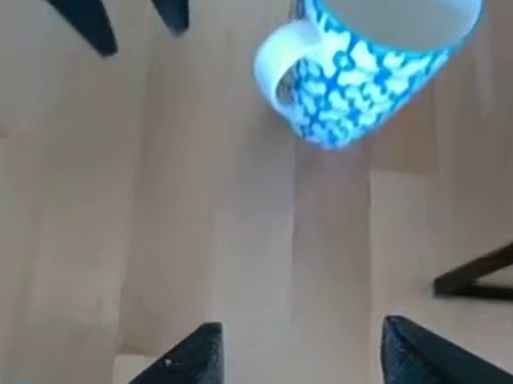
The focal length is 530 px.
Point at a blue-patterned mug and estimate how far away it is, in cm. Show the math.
Position in the image: (351, 58)
Opposite edges: (255, 62), (444, 62)
Span in the image = 444 - 255 = 189 px
Physical span ≈ 8.2 cm
Distance = focal length × physical span / span in the image = 530 × 8.2 / 189 = 23.0 cm
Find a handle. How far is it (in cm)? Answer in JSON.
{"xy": [290, 45], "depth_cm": 22.9}
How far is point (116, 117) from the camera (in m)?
0.30
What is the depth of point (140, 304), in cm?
27.5
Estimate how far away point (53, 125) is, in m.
0.29
